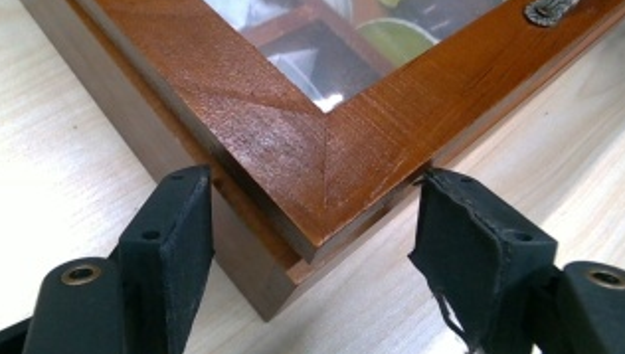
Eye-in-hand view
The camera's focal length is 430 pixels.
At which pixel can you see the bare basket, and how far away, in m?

I can't spot any bare basket.

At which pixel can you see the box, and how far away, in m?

x=258, y=109, 0.089 metres

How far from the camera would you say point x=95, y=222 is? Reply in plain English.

From the lens, point x=95, y=222 is about 0.142 metres away.

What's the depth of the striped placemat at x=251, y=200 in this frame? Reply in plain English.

I can't tell, because I don't see any striped placemat.

